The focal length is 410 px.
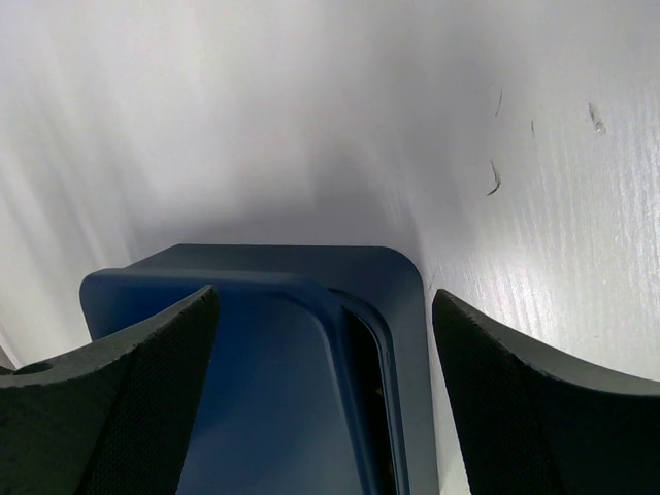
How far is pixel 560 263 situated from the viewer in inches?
6.78

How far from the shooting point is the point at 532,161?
6.42 inches

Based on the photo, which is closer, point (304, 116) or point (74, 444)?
point (74, 444)

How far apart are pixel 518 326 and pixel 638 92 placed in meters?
0.106

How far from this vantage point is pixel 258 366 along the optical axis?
0.177 m

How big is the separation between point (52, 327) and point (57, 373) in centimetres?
40.1

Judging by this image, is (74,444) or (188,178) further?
(188,178)

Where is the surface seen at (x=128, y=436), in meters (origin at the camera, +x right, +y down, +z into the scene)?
(-0.042, 0.039, 0.083)

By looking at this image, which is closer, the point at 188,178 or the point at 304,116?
the point at 304,116

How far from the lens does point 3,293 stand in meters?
0.415

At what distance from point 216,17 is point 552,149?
171 millimetres

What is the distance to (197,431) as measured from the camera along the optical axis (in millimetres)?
220

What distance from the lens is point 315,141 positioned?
0.202 metres

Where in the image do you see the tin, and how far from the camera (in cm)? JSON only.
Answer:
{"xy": [414, 330], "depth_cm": 19.0}

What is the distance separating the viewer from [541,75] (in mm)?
152

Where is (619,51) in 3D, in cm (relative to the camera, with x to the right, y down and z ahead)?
(10.1, -6.9, 14.0)

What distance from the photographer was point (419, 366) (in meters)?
0.198

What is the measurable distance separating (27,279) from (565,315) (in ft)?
1.459
